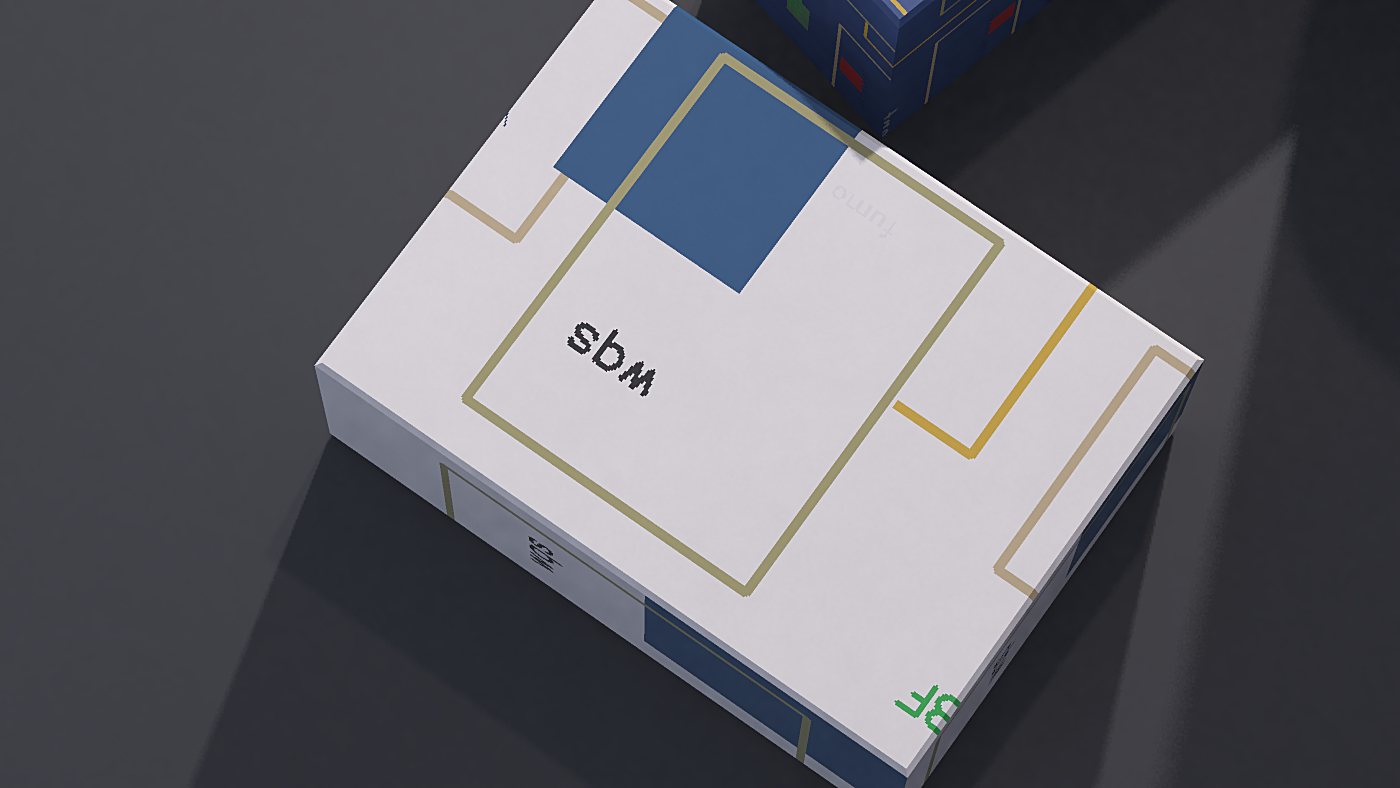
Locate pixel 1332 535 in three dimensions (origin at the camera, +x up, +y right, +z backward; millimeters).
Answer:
(-21, 93, -699)

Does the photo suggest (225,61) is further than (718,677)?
Yes

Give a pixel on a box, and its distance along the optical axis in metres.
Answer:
(755, 392), 0.665 metres

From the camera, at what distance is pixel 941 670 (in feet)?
2.146

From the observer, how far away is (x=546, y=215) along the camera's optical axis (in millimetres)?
671

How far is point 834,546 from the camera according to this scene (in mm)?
659

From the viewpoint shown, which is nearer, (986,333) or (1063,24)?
(986,333)

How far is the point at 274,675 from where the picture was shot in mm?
691

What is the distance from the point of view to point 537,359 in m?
0.666

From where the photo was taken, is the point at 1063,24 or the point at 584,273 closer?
the point at 584,273

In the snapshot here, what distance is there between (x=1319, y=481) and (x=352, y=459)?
0.143 m

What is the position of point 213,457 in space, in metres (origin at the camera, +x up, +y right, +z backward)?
(-0.009, -0.072, -0.699)

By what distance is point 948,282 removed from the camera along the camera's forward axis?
670mm

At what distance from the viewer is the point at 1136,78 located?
718 millimetres

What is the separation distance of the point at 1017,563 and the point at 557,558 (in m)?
0.066

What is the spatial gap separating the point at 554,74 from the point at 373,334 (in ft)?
0.152

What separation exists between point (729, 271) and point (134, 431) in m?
0.096

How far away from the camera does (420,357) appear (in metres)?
0.665
